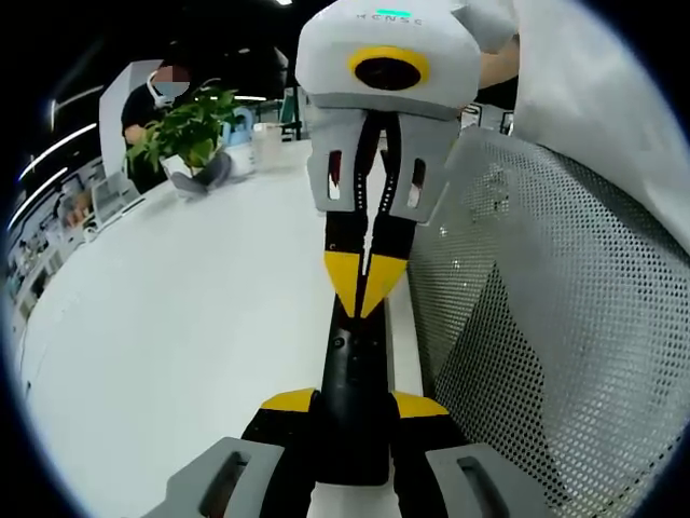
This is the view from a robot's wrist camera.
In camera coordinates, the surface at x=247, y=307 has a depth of eighteen centimetres.
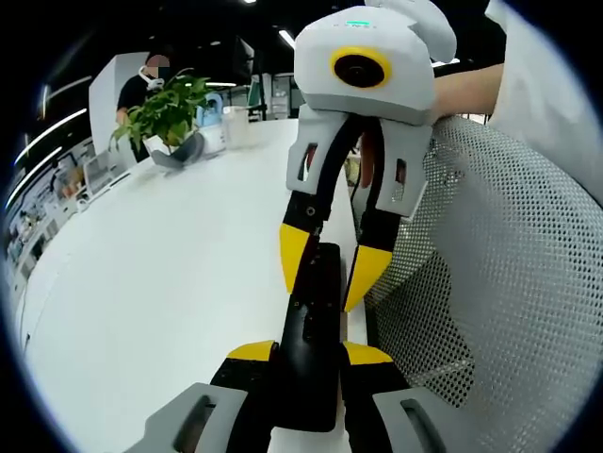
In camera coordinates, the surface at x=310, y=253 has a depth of thirteen centimetres.
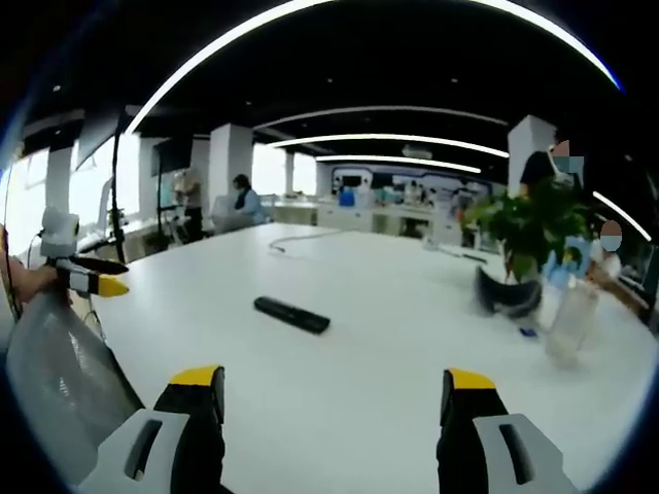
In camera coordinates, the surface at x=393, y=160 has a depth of four hundred sixty-five centimetres.
